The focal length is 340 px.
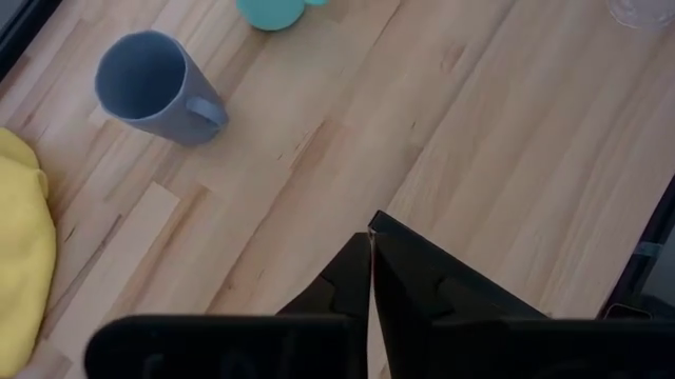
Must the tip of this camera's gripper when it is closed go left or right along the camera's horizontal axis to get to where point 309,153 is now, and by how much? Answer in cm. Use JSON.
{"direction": "left", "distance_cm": 4.4}

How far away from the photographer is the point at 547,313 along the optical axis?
0.30 metres

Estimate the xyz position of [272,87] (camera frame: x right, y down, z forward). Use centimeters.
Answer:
(-7.8, -12.1, 39.5)

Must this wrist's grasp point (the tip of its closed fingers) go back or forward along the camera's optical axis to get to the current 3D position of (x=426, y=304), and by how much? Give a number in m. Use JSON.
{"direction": "back", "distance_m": 0.047}

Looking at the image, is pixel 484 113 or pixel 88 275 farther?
pixel 88 275

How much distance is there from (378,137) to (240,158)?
0.15 metres

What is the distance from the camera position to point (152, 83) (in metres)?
0.36

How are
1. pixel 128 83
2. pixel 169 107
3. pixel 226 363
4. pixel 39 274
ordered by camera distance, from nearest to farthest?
pixel 226 363, pixel 169 107, pixel 128 83, pixel 39 274

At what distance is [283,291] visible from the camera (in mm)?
359

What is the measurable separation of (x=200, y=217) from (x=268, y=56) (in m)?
0.20

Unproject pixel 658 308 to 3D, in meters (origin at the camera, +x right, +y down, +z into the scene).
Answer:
(0.297, 0.109, 0.315)

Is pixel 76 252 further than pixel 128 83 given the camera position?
Yes

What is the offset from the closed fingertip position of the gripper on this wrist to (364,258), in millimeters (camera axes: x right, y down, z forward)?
(-4, -3, -25)

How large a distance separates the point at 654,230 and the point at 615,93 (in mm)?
138

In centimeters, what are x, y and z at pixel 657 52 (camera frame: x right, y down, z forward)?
(31.5, -13.9, 33.5)

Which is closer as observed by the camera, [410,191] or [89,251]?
[410,191]

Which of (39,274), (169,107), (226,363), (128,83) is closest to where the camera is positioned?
(226,363)

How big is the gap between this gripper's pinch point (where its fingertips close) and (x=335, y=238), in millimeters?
256

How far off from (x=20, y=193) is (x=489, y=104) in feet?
1.63

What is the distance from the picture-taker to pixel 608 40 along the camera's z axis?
0.34m

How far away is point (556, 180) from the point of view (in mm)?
320

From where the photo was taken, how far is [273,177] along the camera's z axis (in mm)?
378

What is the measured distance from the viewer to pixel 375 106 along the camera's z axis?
15.05 inches

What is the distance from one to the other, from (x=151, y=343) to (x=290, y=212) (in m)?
0.34

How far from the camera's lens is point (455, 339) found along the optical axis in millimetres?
47

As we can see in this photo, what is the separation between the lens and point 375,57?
39.1 centimetres

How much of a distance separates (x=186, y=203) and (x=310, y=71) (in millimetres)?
207
